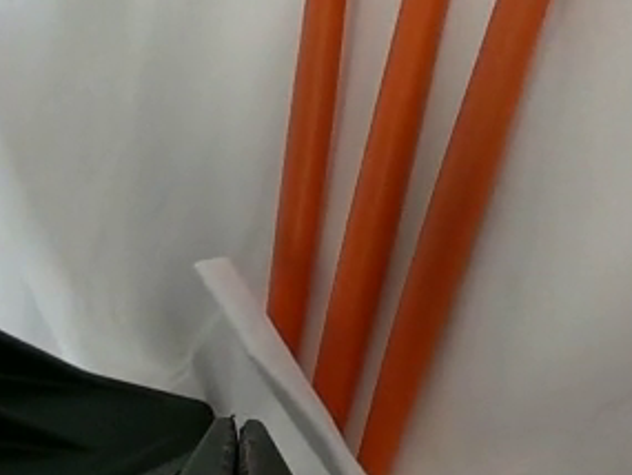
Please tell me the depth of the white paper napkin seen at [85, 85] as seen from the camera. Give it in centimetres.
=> 20.8 centimeters
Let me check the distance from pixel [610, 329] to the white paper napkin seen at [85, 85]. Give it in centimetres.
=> 13.4 centimeters
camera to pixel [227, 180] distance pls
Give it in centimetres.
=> 17.3 centimeters
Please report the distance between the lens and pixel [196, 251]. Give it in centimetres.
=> 17.9 centimeters
